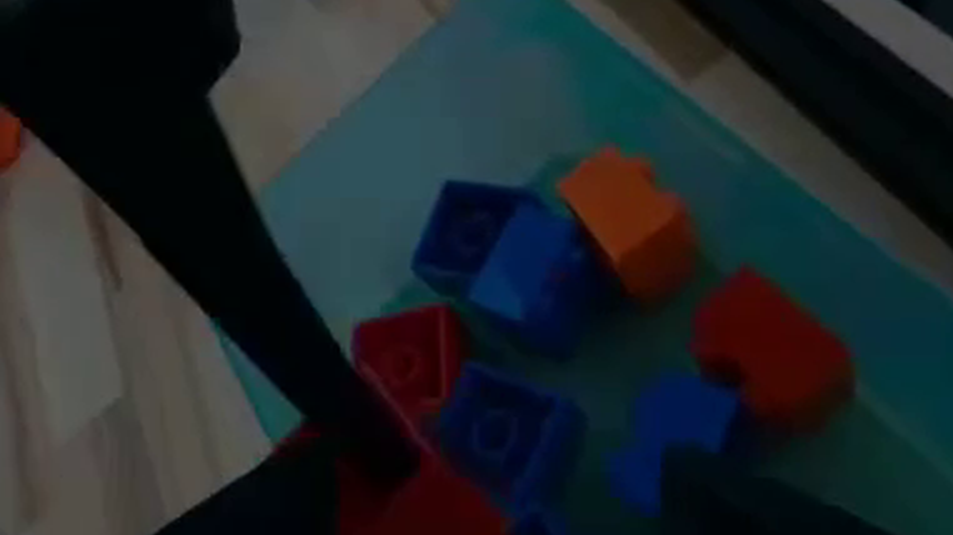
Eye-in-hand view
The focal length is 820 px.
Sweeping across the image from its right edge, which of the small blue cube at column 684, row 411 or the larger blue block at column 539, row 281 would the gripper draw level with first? the small blue cube
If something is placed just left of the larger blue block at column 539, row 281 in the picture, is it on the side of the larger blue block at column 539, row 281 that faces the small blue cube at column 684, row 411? no
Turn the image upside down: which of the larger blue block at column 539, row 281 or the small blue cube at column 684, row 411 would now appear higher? the small blue cube
